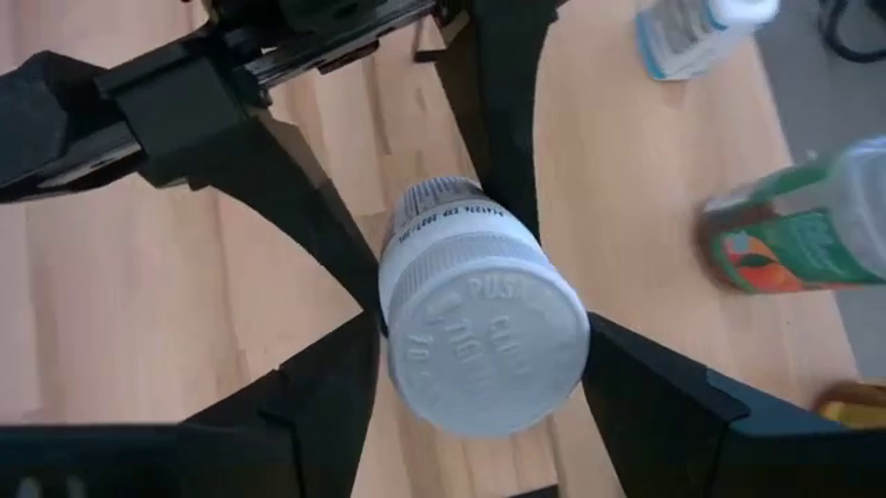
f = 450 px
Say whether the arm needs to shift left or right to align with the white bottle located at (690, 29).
Right
